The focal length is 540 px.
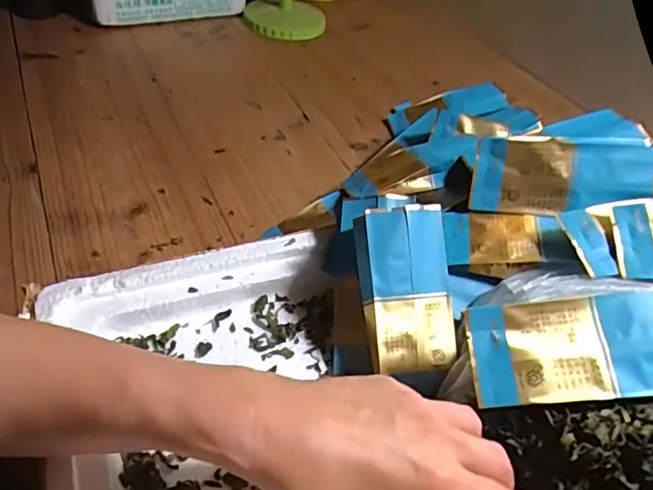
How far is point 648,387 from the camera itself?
29.8 centimetres

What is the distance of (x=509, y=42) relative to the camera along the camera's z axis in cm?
102.6

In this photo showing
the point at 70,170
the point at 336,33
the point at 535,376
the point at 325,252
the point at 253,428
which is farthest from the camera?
the point at 336,33

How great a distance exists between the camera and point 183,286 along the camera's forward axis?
0.382 m

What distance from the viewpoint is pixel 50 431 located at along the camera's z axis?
236 millimetres

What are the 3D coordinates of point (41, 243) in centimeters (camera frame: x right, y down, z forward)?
(-24.3, -0.1, 44.8)

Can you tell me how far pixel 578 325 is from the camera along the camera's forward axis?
1.017ft

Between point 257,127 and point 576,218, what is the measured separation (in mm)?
348

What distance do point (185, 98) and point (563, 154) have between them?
1.401 ft

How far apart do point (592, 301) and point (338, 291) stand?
162 millimetres

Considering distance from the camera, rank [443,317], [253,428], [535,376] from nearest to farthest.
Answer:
[253,428] → [535,376] → [443,317]

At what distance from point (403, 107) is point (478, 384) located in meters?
0.428

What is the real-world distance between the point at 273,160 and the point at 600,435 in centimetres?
39.9

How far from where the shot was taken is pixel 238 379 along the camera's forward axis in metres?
0.250

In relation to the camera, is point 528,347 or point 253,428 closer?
point 253,428

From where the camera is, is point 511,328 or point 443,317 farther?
point 443,317

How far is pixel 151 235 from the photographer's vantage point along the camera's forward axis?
18.48 inches

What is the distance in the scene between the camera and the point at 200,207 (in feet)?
1.658

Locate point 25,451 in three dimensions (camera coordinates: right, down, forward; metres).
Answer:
(-0.145, 0.100, 0.253)

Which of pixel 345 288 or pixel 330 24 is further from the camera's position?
pixel 330 24

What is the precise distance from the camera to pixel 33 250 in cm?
44.3

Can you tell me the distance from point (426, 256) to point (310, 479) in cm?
18.4

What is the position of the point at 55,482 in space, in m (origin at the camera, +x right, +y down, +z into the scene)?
(-0.138, 0.121, 0.267)
